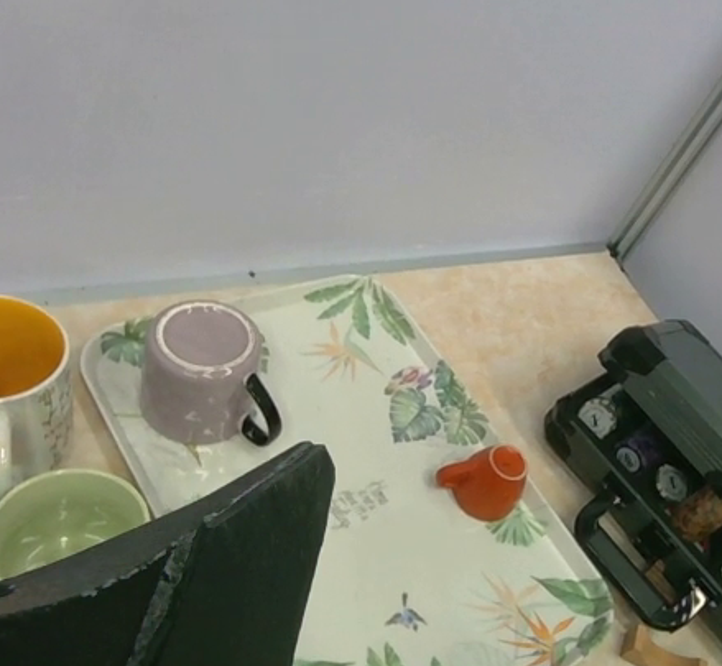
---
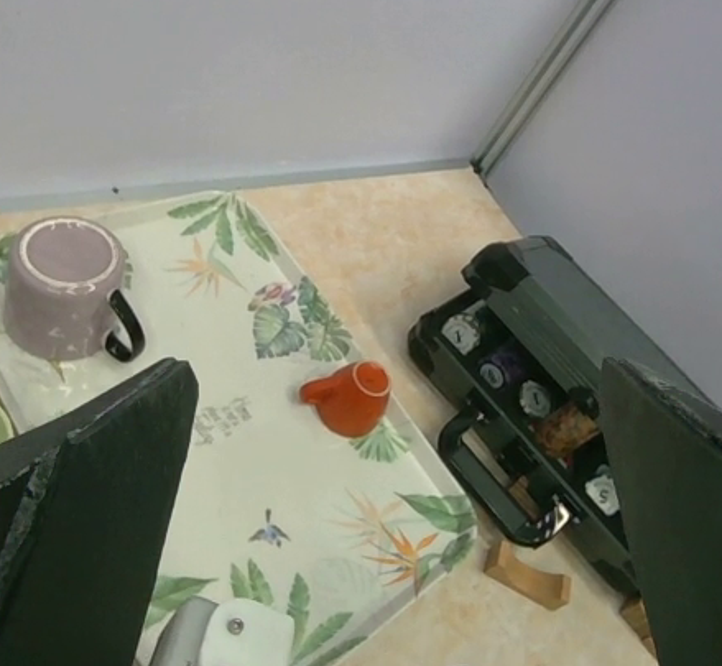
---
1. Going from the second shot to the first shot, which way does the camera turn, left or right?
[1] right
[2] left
2
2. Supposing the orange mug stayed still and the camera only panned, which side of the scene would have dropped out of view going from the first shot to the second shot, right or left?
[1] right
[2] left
2
